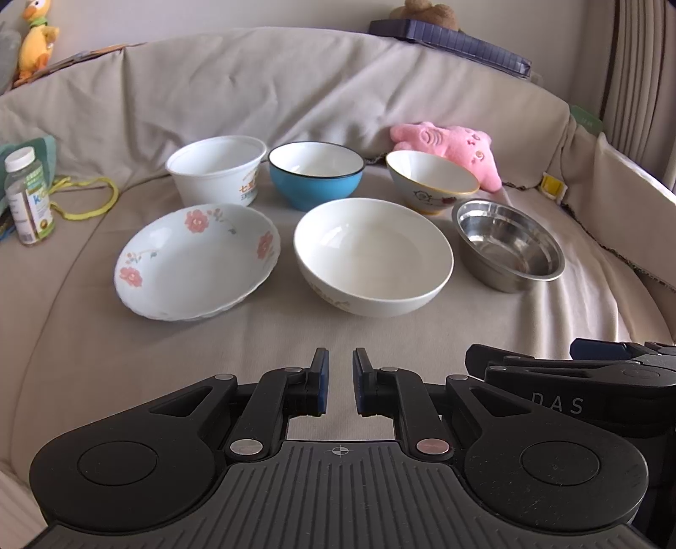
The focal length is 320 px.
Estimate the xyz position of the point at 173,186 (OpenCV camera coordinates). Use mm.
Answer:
(-286, -160, 477)

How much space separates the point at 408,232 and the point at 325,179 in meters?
0.122

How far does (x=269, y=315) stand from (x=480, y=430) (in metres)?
0.263

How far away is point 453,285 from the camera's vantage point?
36.9 cm

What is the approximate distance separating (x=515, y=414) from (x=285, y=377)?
70mm

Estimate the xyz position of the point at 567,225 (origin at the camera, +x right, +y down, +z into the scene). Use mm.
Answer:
(506, -118, 561)

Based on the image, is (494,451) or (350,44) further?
(350,44)

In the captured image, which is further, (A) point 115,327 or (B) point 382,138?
(B) point 382,138

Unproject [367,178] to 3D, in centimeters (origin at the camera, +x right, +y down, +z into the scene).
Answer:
(5.1, -18.4, 55.3)

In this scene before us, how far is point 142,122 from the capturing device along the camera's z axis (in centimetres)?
49.7

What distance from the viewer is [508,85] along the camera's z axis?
58.6 centimetres

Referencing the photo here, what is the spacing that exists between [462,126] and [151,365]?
73.5cm

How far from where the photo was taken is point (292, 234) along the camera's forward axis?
1.315 feet

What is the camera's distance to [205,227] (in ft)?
1.229

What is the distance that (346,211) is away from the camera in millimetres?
362

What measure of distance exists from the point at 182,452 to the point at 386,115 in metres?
0.669

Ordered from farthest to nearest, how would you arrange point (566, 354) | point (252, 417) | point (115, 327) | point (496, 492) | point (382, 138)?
point (382, 138) > point (566, 354) > point (115, 327) > point (252, 417) > point (496, 492)

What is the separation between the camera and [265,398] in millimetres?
81

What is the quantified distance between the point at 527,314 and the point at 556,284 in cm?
10.8

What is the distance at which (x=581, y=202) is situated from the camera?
61.3 centimetres

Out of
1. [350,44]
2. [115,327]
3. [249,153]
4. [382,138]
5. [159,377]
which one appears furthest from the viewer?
[382,138]

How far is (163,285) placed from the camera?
0.311 metres

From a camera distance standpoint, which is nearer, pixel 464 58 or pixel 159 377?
pixel 159 377
